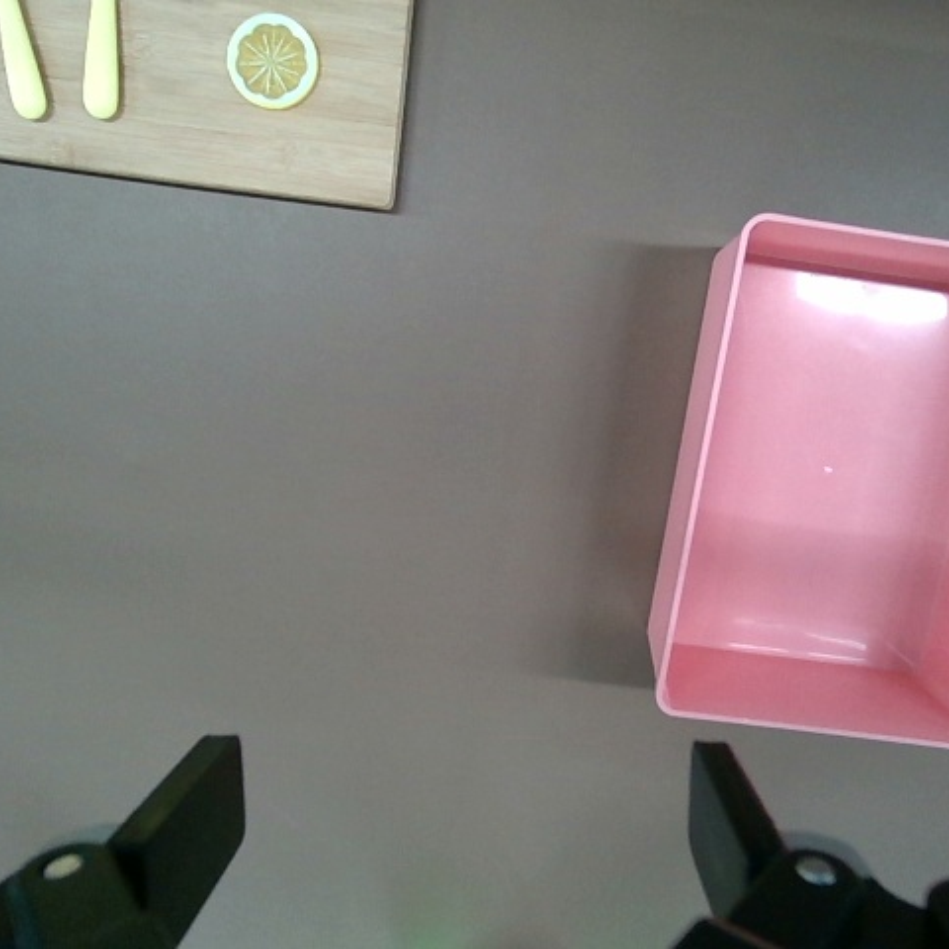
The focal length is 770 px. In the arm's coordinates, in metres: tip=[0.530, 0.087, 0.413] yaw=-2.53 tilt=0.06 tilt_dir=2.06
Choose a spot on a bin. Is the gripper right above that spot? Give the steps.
Bin: pixel (689, 477)
Spot straight below the gripper: (508, 461)
Error right in the picture ≈ 0.120 m
Error up in the picture ≈ -0.001 m
Picture right, in the arm's axes = (cos(yaw), sin(yaw)) = (cos(-2.53), sin(-2.53)) = (-0.819, -0.574)
Picture up, in the arm's axes = (-sin(yaw), cos(yaw)) = (0.574, -0.819)
Move = error right × picture right + error up × picture up = 0.120 × (-0.819, -0.574) + (-0.001) × (0.574, -0.819) = (-0.099, -0.068) m
Target = tip + move = (0.530, 0.087) + (-0.099, -0.068) = (0.431, 0.019) m
Distance to move = √((-0.099)² + (-0.068)²) = 0.120 m
Lined up (within 0.02 m)? 0.120 ≥ 0.02, so no
